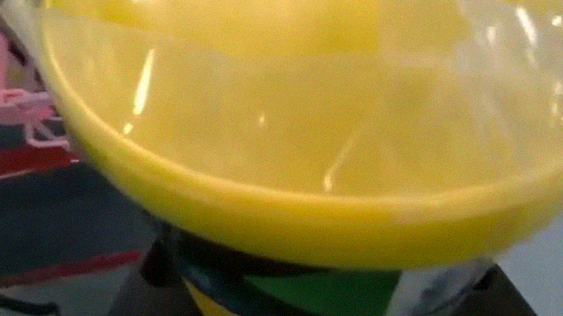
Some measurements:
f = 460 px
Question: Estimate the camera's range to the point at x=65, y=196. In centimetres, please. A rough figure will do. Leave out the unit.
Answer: 92

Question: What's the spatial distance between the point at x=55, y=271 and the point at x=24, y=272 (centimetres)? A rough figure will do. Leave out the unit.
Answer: 6

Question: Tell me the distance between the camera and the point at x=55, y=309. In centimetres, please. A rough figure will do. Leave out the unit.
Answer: 89

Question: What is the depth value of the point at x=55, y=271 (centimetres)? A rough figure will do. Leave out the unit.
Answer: 89

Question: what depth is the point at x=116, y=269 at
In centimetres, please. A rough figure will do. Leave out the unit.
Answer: 90

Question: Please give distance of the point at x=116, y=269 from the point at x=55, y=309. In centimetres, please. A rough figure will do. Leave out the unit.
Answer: 14

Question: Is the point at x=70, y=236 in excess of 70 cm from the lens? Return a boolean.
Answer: true

